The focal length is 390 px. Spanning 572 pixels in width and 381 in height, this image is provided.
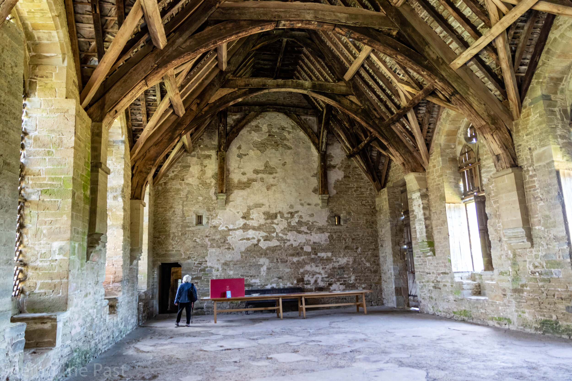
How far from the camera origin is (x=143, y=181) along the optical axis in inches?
285

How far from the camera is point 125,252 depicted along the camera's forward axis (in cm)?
656

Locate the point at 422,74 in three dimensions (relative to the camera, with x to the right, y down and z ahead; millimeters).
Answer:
(2096, -1788, 5957)

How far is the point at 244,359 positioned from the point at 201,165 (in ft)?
20.1

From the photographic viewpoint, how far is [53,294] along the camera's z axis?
3.76 m

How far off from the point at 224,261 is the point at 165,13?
603cm

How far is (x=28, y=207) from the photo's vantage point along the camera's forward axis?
3830 mm

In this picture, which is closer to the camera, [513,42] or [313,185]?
[513,42]

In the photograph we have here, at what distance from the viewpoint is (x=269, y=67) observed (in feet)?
31.7

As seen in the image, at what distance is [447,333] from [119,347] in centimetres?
453

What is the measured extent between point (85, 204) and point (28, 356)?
172cm

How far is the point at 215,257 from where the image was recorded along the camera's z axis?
9.24 m

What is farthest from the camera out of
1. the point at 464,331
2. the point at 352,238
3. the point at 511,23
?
the point at 352,238

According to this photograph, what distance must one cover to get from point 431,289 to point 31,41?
755cm

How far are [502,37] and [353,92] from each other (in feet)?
10.5

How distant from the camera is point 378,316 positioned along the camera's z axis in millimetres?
7688

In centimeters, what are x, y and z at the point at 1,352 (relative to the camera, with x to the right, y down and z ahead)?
(-200, 114, 272)

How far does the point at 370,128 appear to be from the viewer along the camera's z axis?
7945 millimetres

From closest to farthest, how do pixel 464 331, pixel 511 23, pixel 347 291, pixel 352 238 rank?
pixel 511 23
pixel 464 331
pixel 347 291
pixel 352 238

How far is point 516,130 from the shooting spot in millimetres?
5766

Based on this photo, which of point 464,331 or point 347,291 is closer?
point 464,331

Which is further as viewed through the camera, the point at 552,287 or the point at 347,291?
the point at 347,291

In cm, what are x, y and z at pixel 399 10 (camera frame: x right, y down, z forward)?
(171, -270, 579)
